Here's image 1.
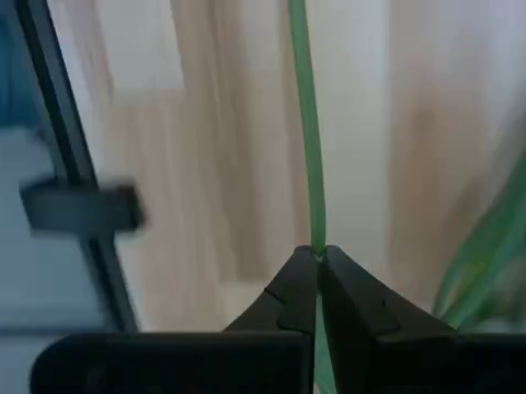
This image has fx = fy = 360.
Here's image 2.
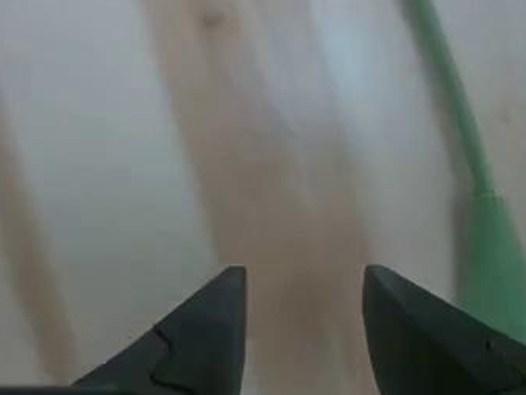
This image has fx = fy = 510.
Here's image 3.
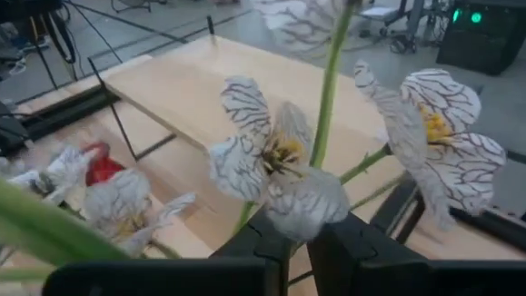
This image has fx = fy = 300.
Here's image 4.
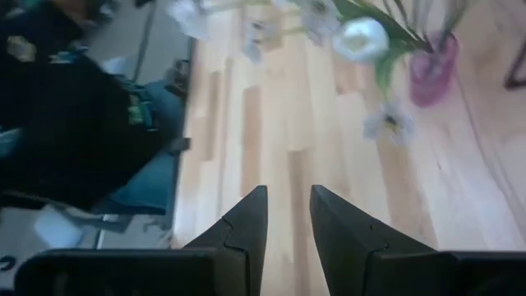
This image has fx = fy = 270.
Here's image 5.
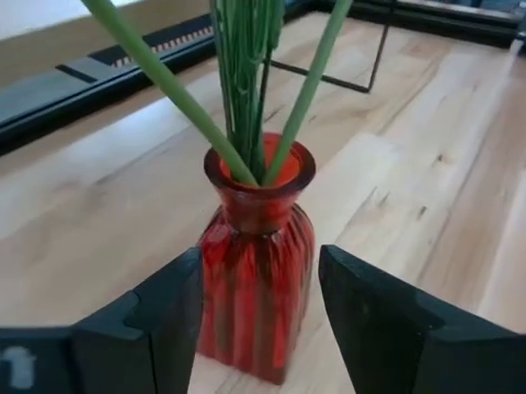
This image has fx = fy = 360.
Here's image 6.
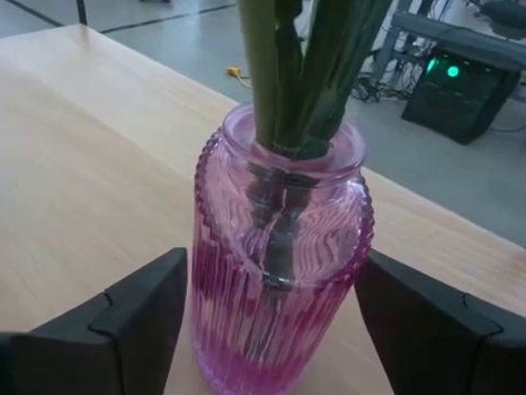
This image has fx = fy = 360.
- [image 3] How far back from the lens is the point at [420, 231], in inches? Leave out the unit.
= 14.1
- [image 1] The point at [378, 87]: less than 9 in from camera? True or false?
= true
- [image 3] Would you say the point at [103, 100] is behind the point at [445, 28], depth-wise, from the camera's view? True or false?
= false
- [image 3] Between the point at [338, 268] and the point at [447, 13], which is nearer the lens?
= point at [338, 268]
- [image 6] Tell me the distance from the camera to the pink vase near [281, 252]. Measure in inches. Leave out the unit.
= 3.1
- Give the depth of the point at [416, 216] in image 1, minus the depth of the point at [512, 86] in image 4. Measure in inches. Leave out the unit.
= -6.3
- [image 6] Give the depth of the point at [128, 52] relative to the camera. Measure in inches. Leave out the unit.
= 11.8
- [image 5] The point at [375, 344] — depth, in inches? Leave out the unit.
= 3.0
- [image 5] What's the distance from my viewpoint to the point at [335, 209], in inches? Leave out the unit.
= 10.4
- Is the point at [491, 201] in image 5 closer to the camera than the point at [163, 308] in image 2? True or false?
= false
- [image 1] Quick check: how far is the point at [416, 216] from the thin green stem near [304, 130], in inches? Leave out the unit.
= 2.6
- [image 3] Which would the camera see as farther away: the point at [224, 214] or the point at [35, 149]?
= point at [35, 149]
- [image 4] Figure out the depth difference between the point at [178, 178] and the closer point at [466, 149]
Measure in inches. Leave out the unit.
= 7.8
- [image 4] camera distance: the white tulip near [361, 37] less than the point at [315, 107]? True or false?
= true
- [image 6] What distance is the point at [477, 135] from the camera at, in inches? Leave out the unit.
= 97.0
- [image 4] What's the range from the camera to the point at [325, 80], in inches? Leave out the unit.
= 17.7
